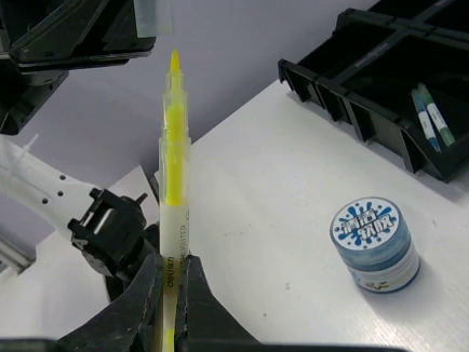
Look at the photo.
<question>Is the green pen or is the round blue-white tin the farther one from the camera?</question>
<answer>Probably the green pen.</answer>
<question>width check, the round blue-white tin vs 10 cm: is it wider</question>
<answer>no</answer>
